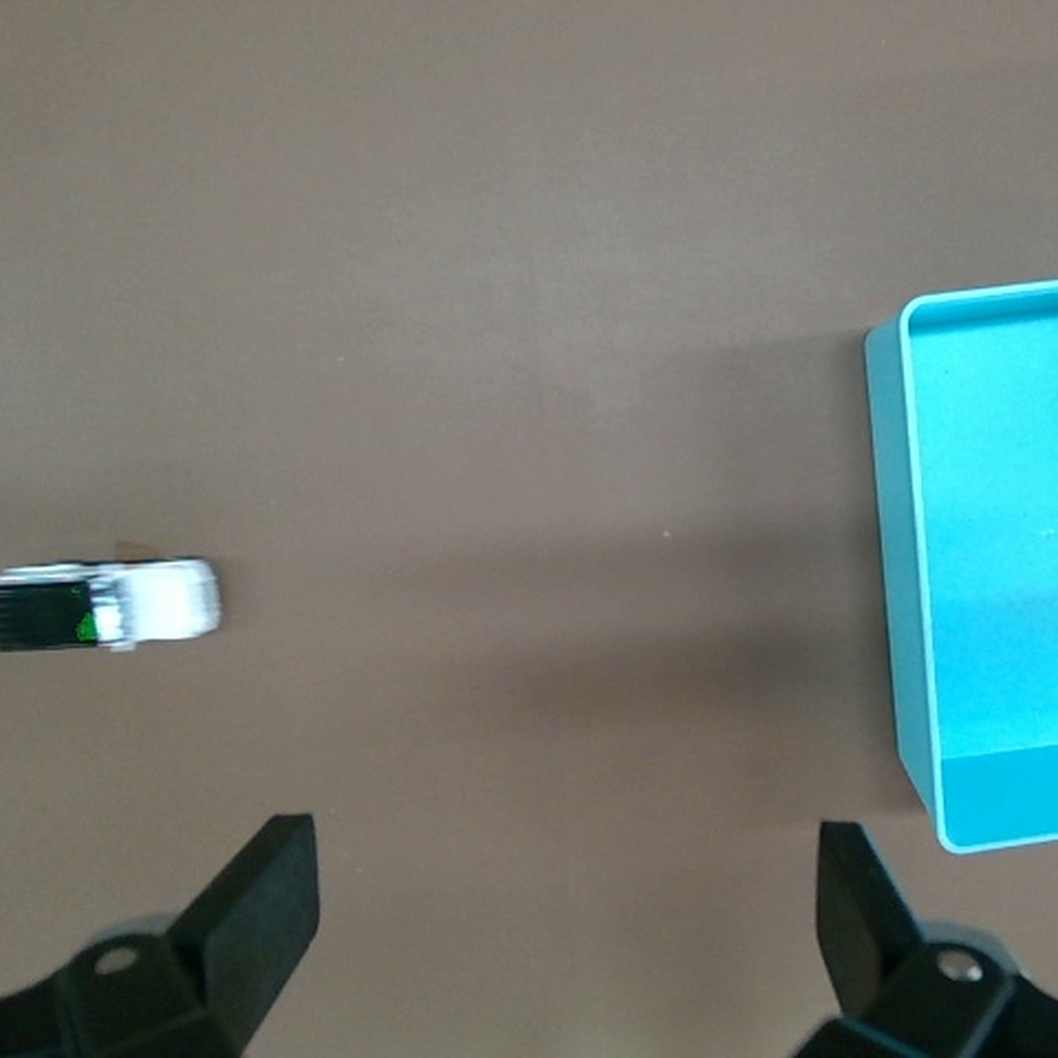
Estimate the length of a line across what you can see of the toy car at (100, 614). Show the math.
True size: about 5.0 cm
Endpoints: (98, 563), (102, 645)
Size in the image = sqrt((102 - 98)^2 + (645 - 563)^2) = 82 px
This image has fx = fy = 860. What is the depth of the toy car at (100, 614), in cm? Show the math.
Depth = focal length * true size / size in the image = 860 * 5.0 / 82 = 52.4 cm
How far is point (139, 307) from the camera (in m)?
0.533
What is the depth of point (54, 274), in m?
0.529
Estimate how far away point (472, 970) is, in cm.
60.7
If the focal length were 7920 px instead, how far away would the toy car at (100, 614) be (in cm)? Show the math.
Depth = focal length * true size / size in the image = 7920 * 5.0 / 82 = 482.9 cm
